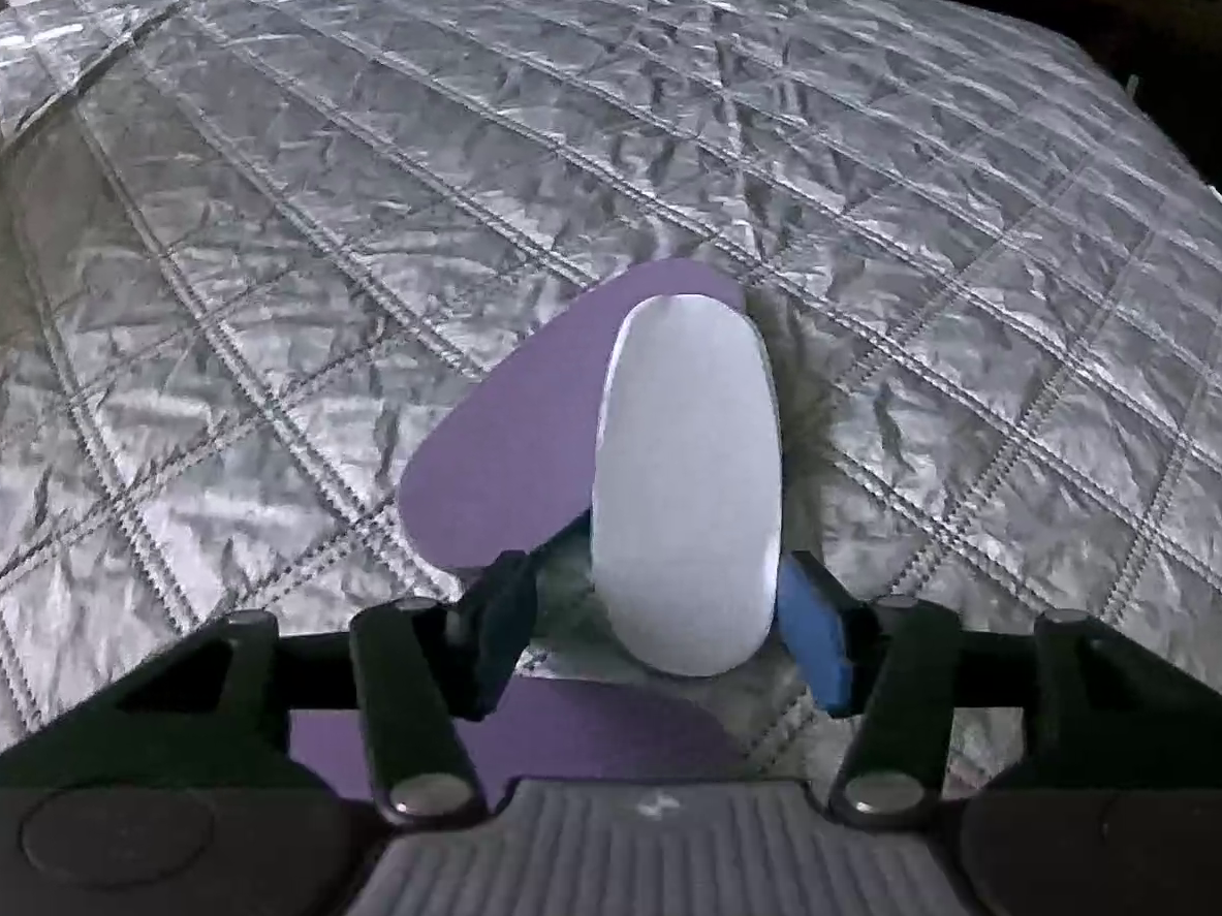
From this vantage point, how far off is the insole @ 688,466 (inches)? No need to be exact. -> About 6 inches.
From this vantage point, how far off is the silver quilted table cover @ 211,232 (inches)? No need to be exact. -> About 9 inches.
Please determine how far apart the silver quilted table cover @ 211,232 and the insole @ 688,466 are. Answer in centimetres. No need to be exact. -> About 19 centimetres apart.
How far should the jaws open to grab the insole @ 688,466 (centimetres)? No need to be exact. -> 4 centimetres, roughly.
